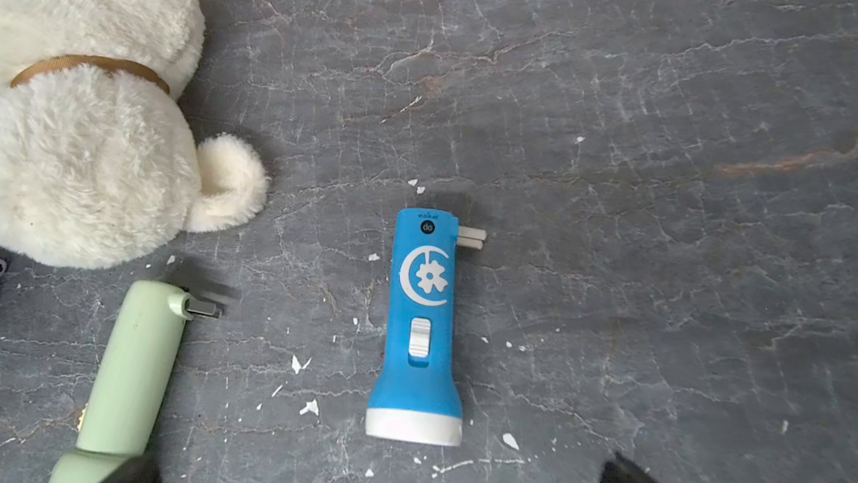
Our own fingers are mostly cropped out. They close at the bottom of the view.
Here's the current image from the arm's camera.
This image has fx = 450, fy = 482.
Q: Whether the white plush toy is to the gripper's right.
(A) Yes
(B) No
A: (B)
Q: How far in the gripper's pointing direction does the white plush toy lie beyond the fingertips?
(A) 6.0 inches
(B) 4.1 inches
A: (A)
